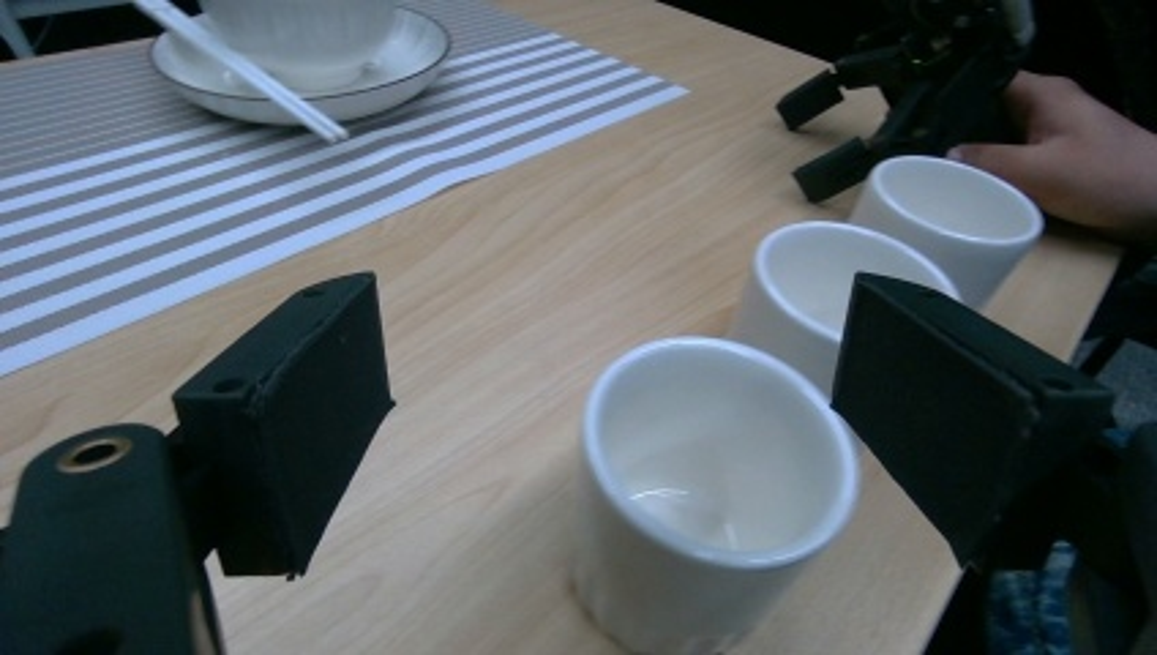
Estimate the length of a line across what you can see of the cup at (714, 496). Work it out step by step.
Actual span ≈ 5.9 cm
Endpoints: (581, 489), (854, 505)
Span in pixels = √((854 - 581)² + (505 - 489)²) = 273 px
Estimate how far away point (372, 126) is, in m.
0.37
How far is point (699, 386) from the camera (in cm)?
16.6
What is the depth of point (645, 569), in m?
0.13
